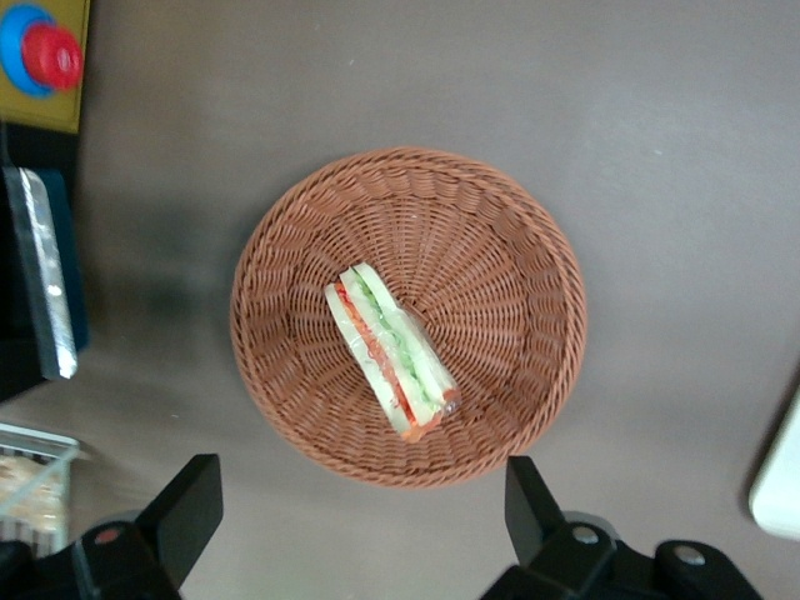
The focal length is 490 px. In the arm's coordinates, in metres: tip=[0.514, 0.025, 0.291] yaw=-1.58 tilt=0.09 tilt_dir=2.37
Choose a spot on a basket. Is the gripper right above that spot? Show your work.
Basket: pixel (511, 251)
Where the gripper would land: (407, 294)
Offset right in the picture ≈ 0.092 m
Offset up in the picture ≈ 0.037 m
Picture right, in the arm's axes = (cos(yaw), sin(yaw)) = (cos(-1.58), sin(-1.58)) = (-0.009, -1.000)
Picture up, in the arm's axes = (-sin(yaw), cos(yaw)) = (1.000, -0.009)
Move = offset right · picture right + offset up · picture up = 0.092 · (-0.009, -1.000) + 0.037 · (1.000, -0.009) = (0.036, -0.092) m
Target = tip + move = (0.514, 0.025) + (0.036, -0.092) = (0.550, -0.067) m
Length of the move = √(0.036² + (-0.092)²) = 0.099 m
Lined up (within 0.02 m)? 0.099 ≥ 0.02, so no
